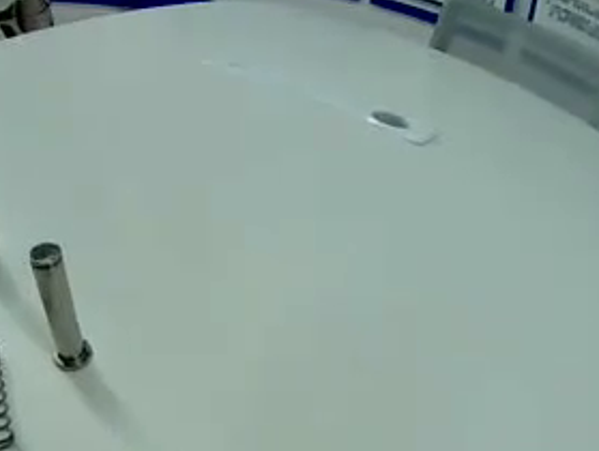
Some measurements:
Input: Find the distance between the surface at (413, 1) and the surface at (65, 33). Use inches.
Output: 69 inches.
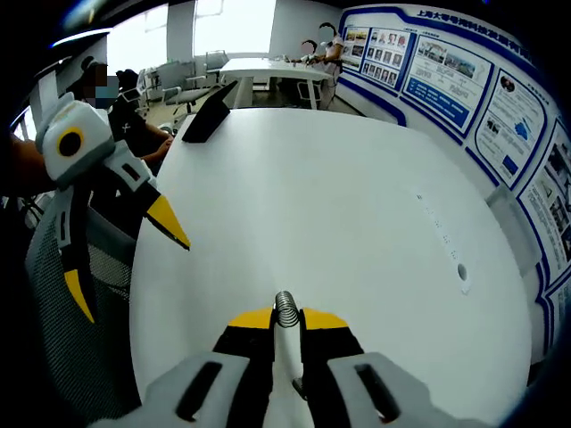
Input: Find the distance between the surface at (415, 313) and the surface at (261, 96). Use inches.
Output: 136 inches.
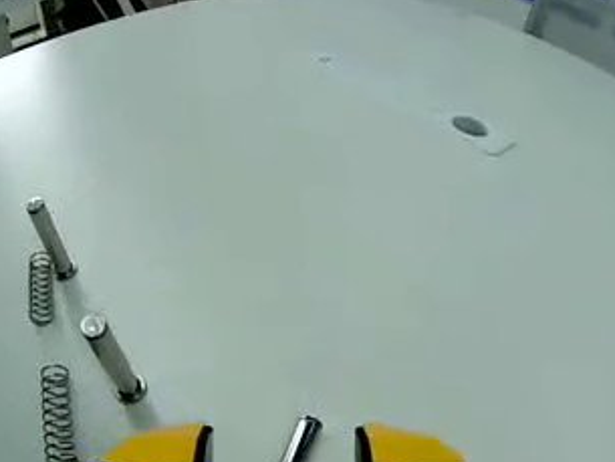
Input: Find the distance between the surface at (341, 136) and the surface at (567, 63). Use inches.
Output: 24 inches.
